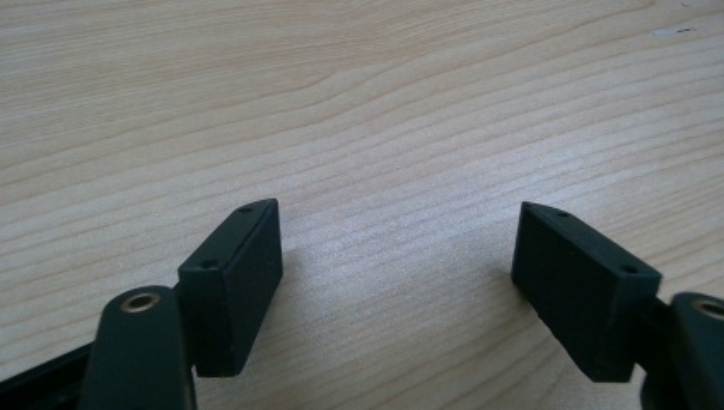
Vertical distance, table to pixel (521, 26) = 0 mm
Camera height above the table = 106 mm
